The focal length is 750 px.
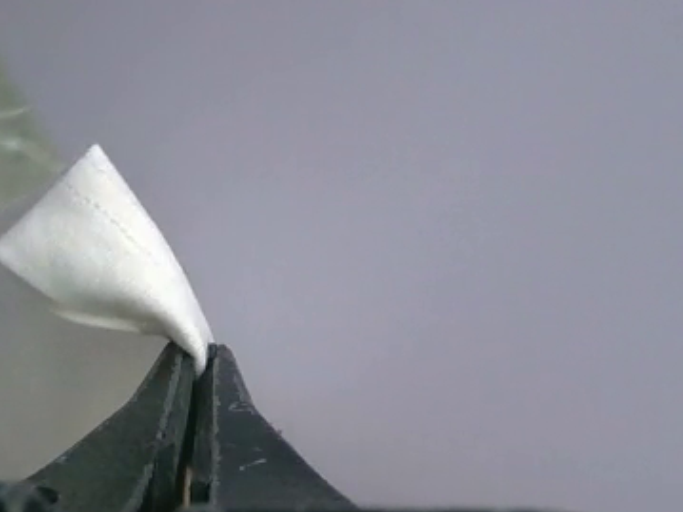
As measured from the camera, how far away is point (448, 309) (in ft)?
2.226

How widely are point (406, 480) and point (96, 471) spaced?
0.748m

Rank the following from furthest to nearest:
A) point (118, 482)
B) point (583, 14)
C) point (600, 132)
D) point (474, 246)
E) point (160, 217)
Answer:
point (160, 217), point (474, 246), point (600, 132), point (583, 14), point (118, 482)

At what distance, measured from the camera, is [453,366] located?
0.707m

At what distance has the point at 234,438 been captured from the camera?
9.3cm

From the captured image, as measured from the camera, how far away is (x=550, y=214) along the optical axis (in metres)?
0.614

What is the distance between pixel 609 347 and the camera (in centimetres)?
66.1

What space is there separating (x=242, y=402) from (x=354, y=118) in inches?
20.44

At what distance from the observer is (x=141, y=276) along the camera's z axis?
0.142 metres

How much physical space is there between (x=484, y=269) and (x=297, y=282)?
0.168m

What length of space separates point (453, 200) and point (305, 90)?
0.493 feet

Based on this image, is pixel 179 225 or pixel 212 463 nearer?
pixel 212 463

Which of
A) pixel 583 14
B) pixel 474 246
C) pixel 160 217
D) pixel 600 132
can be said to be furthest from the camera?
pixel 160 217

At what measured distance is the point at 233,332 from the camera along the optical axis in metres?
0.748

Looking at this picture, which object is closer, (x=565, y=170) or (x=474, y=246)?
(x=565, y=170)

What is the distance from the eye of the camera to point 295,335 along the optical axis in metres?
0.732

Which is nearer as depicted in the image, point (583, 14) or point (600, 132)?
point (583, 14)

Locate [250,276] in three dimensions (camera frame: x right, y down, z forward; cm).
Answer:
(-8.8, 2.0, 70.9)

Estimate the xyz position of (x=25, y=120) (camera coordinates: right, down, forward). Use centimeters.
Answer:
(-28.9, -12.5, 65.2)

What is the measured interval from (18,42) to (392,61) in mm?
336

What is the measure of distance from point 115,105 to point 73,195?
54.3cm

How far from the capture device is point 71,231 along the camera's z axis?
0.466ft

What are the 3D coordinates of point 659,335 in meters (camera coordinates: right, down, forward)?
(0.256, 0.066, 0.646)
